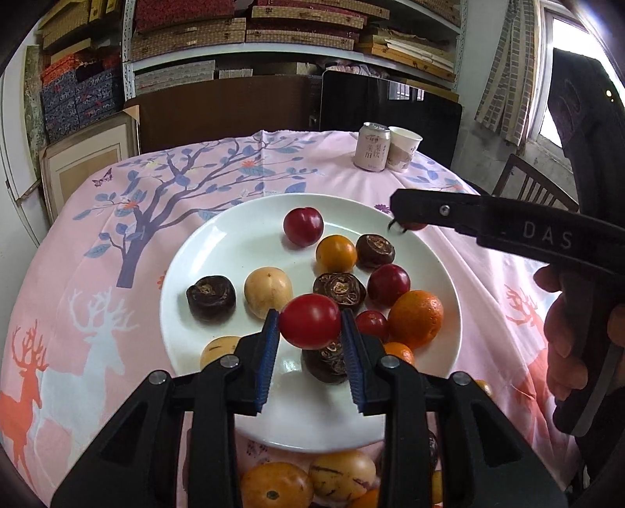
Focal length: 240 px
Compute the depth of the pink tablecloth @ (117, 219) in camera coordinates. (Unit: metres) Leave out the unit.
0.277
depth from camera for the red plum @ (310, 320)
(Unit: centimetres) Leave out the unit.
10.8
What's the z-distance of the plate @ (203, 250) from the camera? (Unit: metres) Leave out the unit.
0.210
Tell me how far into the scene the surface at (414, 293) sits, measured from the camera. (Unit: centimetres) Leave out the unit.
16.8
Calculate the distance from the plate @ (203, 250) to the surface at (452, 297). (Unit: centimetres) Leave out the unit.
23.4
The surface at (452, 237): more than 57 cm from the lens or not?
No.
